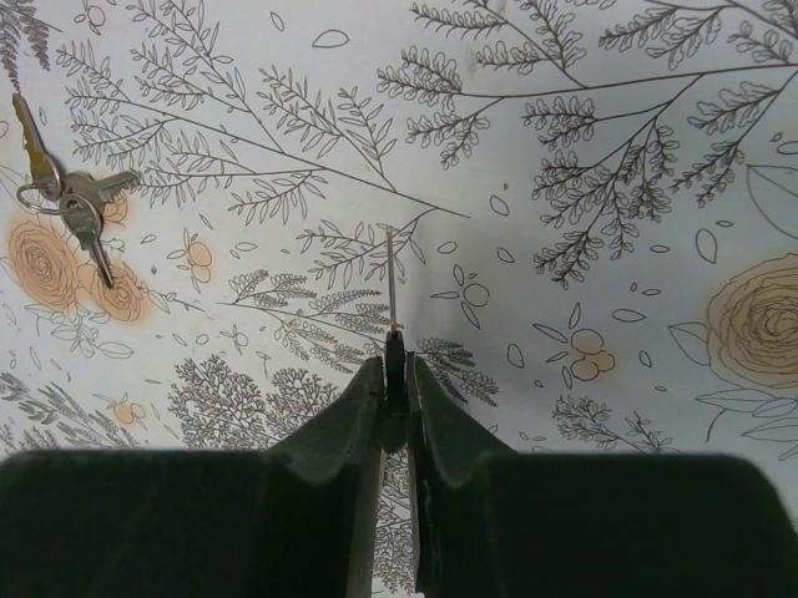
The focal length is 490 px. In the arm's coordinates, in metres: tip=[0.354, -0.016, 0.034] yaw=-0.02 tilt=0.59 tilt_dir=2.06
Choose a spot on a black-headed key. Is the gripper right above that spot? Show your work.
Black-headed key: pixel (394, 355)
Spot straight below the gripper: (405, 352)
Gap right in the picture ≈ -0.003 m
Gap up in the picture ≈ -0.001 m
Picture right, in the arm's axes = (cos(yaw), sin(yaw)) = (cos(-0.02), sin(-0.02)) = (1.000, -0.020)
Picture up, in the arm's axes = (-sin(yaw), cos(yaw)) = (0.020, 1.000)
Move = gap right × picture right + gap up × picture up = -0.003 × (1.000, -0.020) + (-0.001) × (0.020, 1.000) = (-0.003, -0.001) m
New position = tip + move = (0.354, -0.016) + (-0.003, -0.001) = (0.351, -0.017) m
Distance to move = √((-0.003)² + (-0.001)²) = 0.003 m
Lined up (within 0.02 m)? 0.003 < 0.02, so yes
